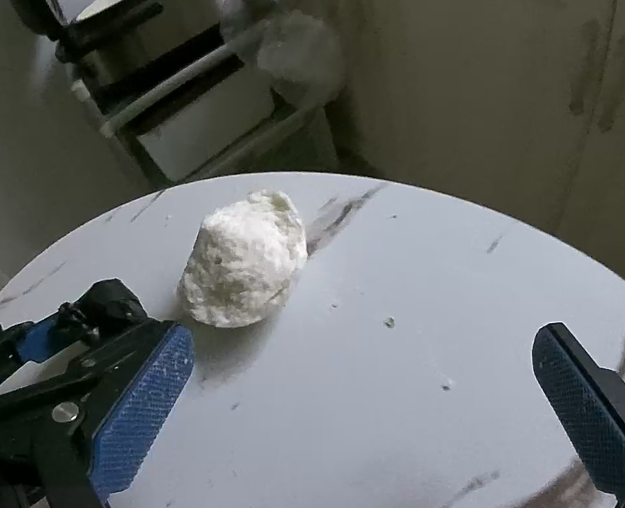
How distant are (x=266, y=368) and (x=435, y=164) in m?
0.696

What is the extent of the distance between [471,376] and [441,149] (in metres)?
0.647

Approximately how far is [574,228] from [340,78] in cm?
46.4

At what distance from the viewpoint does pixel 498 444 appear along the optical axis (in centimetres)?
12.7

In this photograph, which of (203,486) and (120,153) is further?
(120,153)

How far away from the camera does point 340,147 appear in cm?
102.2

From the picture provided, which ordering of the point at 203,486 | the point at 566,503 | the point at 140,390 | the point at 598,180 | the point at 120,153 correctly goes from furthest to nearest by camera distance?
the point at 120,153, the point at 598,180, the point at 203,486, the point at 566,503, the point at 140,390

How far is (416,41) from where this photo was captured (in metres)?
0.564

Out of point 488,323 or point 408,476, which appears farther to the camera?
point 488,323

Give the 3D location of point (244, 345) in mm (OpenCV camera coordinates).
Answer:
(-31, 41, 178)

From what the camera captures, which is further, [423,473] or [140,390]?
[423,473]

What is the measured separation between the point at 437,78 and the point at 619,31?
0.332 metres

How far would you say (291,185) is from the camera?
0.225 metres

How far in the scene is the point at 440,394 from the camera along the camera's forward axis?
14.4 cm

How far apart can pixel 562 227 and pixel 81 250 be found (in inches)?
25.75

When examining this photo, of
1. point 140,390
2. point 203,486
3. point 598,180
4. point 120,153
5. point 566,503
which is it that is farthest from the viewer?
point 120,153

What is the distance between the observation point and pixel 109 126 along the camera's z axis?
607 mm

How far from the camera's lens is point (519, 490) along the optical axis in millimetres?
114

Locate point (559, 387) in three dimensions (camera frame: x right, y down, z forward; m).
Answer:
(0.061, 0.036, 0.085)

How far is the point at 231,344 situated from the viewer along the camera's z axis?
0.180m

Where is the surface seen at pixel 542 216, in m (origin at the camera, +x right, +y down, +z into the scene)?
(0.384, -0.056, 0.598)

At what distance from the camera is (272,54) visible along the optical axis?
57.4 cm
